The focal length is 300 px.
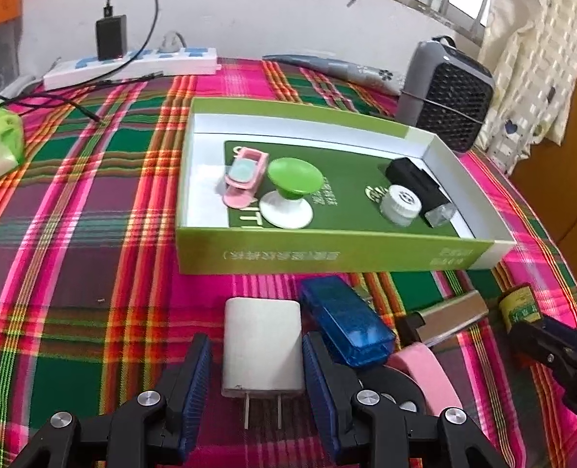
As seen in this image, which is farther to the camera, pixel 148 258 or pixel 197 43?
pixel 197 43

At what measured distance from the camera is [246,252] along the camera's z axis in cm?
13.8

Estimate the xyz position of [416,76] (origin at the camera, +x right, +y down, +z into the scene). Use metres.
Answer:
(0.140, -0.169, 0.267)

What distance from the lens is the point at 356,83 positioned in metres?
0.447

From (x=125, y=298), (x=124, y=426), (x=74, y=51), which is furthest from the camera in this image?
(x=74, y=51)

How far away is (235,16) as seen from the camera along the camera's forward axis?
1.535 ft

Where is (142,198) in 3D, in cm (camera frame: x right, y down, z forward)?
(-9.3, -2.5, 17.5)

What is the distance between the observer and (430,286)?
17.8 centimetres

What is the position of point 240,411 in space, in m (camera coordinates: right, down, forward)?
(-0.018, 0.073, 0.106)

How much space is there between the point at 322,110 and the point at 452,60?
0.165 meters

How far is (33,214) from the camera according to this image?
0.483ft

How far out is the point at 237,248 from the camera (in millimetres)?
134

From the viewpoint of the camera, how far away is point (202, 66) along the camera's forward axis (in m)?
0.345

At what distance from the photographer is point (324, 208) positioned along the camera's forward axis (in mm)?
201

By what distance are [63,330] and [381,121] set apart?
28.7cm

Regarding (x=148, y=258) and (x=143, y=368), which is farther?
(x=148, y=258)

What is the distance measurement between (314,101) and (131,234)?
289mm

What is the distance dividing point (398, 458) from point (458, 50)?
1.190 ft

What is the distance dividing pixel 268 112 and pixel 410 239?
0.505ft

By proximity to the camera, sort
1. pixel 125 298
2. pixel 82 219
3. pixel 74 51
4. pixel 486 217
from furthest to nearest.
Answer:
pixel 74 51, pixel 486 217, pixel 82 219, pixel 125 298

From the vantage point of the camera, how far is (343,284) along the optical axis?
14.3 centimetres

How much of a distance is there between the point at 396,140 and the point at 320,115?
85 mm

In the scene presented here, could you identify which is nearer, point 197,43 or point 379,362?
point 379,362
